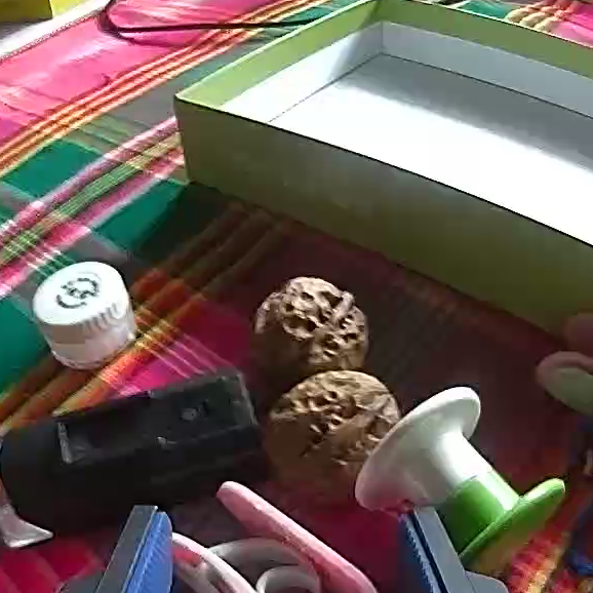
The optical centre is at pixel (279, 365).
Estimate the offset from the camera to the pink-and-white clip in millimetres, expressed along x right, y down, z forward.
(4, 39, 123)
